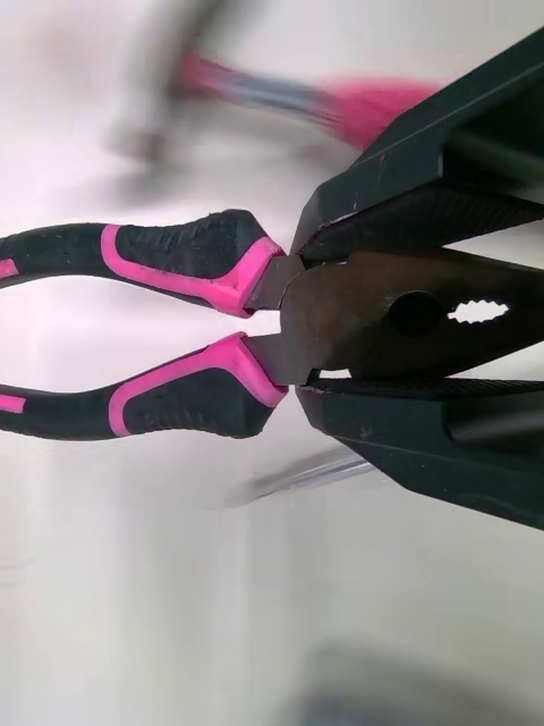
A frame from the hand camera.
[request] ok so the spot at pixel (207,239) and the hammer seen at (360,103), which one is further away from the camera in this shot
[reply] the hammer seen at (360,103)
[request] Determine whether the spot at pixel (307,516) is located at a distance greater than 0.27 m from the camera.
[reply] no
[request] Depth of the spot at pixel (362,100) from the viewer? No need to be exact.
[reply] around 0.15 m
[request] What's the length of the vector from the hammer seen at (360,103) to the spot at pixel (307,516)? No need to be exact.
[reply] around 0.15 m
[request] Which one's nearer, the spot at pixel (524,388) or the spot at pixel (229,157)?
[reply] the spot at pixel (524,388)
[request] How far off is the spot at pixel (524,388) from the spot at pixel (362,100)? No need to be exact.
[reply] around 0.13 m
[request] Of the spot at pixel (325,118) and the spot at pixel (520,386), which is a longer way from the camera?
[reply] the spot at pixel (325,118)
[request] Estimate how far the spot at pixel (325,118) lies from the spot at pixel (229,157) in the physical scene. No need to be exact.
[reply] around 0.04 m
